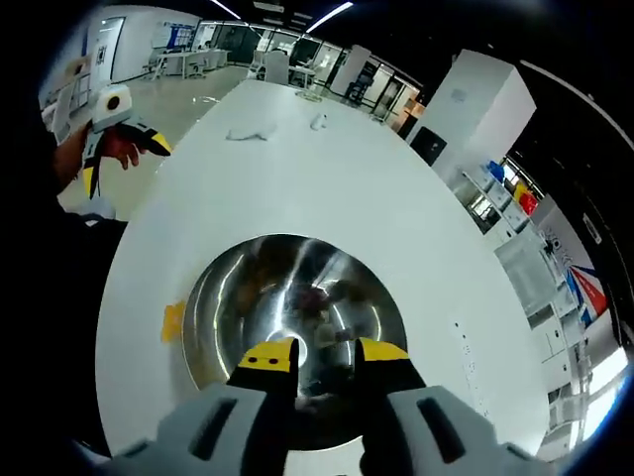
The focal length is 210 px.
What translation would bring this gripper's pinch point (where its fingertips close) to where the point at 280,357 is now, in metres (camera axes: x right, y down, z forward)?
(-0.032, -0.002, -0.046)

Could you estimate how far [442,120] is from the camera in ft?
7.592

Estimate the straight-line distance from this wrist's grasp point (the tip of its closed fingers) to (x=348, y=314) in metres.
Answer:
0.075

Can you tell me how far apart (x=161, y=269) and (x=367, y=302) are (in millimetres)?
256

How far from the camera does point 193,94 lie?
9.211 feet

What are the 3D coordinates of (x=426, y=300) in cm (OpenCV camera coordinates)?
(19.0, 11.9, 35.8)

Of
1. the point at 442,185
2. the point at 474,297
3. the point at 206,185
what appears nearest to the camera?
the point at 206,185

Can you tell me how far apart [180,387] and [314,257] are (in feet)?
0.691

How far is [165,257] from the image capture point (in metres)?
0.218

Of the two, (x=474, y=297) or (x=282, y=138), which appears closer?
(x=474, y=297)

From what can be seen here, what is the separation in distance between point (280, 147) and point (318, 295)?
17.93 inches

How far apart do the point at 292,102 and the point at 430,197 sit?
2.759 ft

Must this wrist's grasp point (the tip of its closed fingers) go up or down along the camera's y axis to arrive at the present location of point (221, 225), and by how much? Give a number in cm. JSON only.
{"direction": "up", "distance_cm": 7.6}

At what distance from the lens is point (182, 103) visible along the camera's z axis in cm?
242.9

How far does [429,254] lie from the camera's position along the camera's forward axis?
469 millimetres

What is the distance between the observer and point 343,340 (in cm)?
18.7

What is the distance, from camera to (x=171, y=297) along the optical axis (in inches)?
7.57

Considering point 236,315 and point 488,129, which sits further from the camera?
point 488,129

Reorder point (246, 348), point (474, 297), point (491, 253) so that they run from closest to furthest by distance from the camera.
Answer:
point (246, 348) → point (474, 297) → point (491, 253)

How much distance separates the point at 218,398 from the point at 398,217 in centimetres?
52.8

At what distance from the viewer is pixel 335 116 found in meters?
1.005

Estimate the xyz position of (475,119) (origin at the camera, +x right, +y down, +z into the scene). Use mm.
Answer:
(1883, -1526, 1842)

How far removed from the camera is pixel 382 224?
463 millimetres

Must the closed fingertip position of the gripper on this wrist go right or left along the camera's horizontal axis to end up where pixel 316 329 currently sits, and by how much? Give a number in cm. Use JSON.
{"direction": "left", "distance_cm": 2.3}

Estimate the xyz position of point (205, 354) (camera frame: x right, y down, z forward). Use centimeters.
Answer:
(-8.8, 8.3, 11.5)

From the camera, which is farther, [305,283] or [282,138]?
[282,138]

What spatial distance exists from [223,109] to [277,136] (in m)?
0.287
